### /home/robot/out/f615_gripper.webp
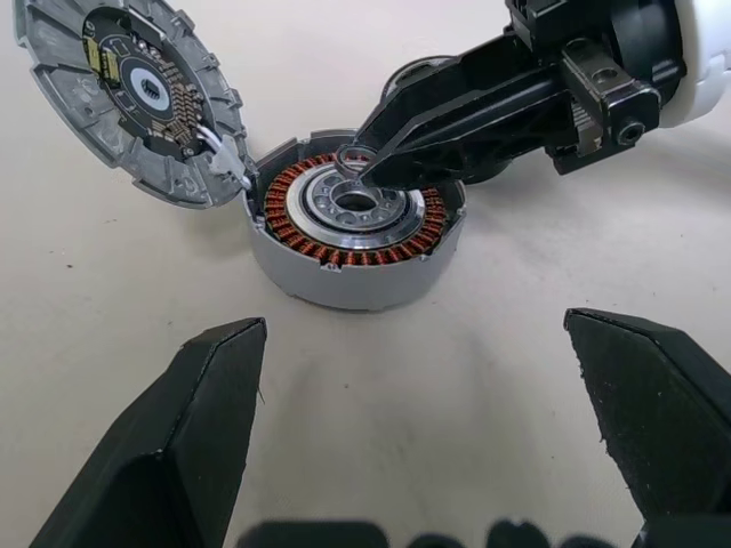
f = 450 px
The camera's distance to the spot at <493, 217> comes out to 21.1 centimetres.
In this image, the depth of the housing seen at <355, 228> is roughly 16.6 centimetres.
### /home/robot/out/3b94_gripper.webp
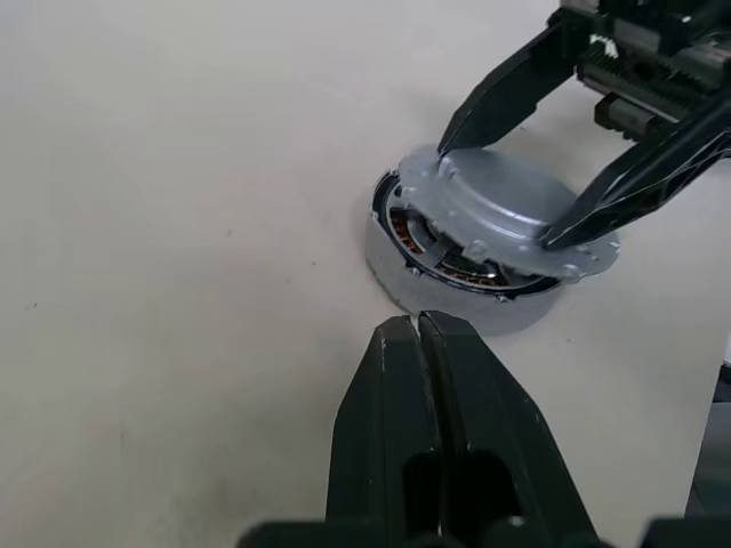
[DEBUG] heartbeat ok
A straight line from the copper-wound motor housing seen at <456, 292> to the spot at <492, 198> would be 3.9 centimetres long.
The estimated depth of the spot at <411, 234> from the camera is 17.1 centimetres.
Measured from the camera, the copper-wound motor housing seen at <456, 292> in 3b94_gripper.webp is 16.1 centimetres away.
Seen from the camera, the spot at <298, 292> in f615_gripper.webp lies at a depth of 16.6 centimetres.
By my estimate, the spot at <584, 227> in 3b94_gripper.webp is 15.1 centimetres from the camera.
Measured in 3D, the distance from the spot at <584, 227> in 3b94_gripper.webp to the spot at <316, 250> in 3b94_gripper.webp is 10.1 centimetres.
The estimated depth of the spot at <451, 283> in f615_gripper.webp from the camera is 18.4 centimetres.
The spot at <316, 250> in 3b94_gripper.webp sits 18.9 centimetres from the camera.
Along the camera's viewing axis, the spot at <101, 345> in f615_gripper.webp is 15.0 centimetres out.
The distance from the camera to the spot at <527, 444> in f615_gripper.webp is 14.2 centimetres.
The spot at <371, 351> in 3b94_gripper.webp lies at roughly 8.1 centimetres from the camera.
